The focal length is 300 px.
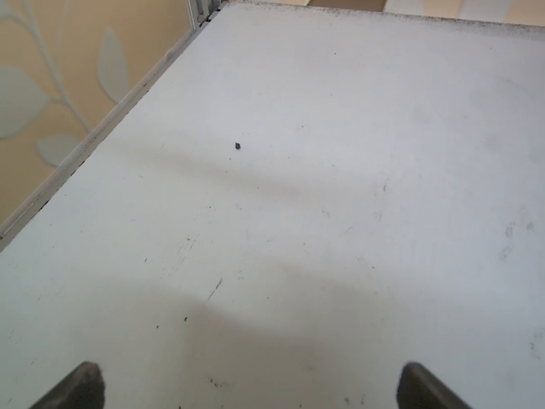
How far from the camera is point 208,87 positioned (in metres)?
0.281

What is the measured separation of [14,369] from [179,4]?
0.421 m

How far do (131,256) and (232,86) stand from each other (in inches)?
6.83

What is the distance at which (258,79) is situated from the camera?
0.287 m

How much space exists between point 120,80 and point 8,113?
12.8 centimetres

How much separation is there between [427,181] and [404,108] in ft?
0.247

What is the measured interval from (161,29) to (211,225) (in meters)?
0.309

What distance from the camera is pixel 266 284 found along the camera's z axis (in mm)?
169

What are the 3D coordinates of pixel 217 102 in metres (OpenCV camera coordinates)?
(-0.050, -0.085, 0.267)

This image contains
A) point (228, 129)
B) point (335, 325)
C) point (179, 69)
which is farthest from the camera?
point (179, 69)

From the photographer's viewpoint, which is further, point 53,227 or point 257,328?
point 53,227

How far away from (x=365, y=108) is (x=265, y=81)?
0.094m

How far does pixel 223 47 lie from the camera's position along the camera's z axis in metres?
0.322

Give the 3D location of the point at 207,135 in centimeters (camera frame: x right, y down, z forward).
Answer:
(-5.4, -5.2, 24.1)

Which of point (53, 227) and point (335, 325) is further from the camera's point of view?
point (53, 227)

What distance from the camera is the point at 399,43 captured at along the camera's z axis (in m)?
0.315

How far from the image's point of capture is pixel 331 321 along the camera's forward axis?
0.157 meters

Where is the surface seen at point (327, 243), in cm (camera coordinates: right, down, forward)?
(3.2, 2.2, 18.3)

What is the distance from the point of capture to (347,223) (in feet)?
0.628

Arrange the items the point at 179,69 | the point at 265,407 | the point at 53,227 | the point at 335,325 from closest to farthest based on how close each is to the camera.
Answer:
the point at 265,407
the point at 335,325
the point at 53,227
the point at 179,69

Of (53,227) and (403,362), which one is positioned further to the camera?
(53,227)

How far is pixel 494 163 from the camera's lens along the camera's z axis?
218mm

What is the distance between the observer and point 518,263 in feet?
0.572
